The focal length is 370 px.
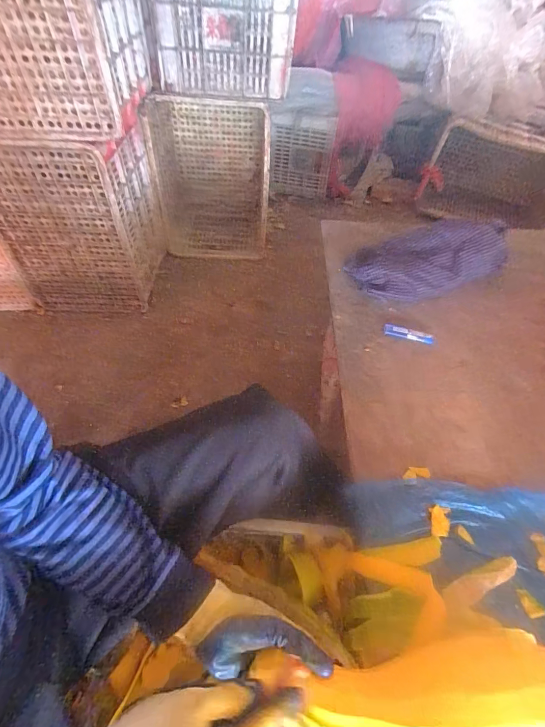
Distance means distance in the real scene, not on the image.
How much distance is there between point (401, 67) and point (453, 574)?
182.6cm

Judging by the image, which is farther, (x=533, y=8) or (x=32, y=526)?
(x=533, y=8)

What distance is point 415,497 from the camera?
1.695ft

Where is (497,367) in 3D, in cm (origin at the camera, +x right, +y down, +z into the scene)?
(40.2, 0.7, 66.1)

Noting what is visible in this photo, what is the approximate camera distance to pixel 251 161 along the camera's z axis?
1.321 meters

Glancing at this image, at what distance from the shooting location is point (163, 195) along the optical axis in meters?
1.204

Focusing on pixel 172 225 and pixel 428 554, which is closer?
pixel 428 554

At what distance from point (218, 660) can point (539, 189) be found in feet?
6.496

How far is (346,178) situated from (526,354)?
1.251 m

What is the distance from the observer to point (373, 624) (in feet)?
1.430

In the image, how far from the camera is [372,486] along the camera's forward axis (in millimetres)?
524

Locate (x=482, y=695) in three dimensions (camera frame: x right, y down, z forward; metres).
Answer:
(0.181, 0.286, 0.319)

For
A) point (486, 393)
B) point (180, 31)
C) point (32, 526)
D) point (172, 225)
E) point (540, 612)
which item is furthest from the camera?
point (172, 225)

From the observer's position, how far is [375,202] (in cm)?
168.2

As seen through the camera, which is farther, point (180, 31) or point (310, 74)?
point (310, 74)

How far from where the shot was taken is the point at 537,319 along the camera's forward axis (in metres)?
0.733

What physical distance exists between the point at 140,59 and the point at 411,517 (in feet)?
3.599

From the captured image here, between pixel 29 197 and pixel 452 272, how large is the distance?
965 mm

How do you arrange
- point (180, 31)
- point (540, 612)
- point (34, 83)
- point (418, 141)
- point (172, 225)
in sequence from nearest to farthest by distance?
point (540, 612) → point (34, 83) → point (180, 31) → point (172, 225) → point (418, 141)

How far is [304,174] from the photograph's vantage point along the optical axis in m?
1.642

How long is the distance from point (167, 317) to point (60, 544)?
35.82 inches

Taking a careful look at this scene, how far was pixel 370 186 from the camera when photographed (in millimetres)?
1690

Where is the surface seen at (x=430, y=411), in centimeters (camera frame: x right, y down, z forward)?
(26.0, 7.8, 60.8)
